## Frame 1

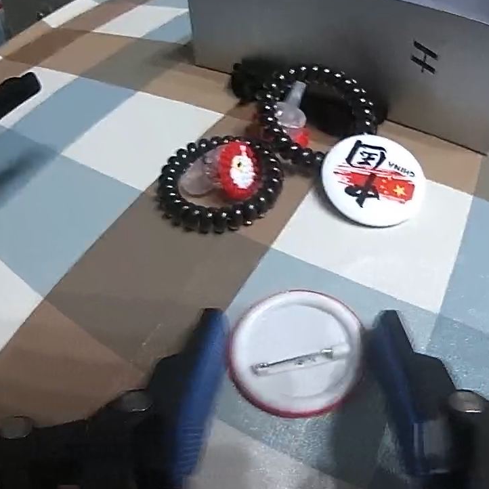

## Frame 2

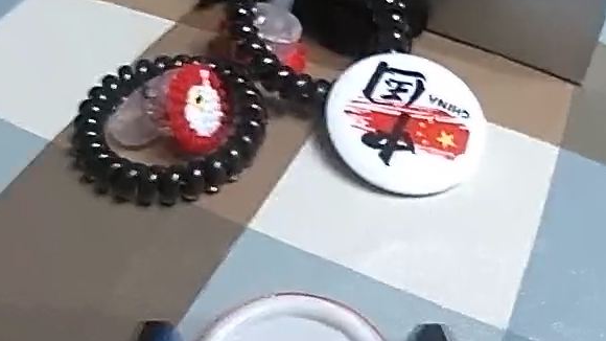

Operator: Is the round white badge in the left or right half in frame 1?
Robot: right
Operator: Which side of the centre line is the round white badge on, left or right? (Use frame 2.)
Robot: right
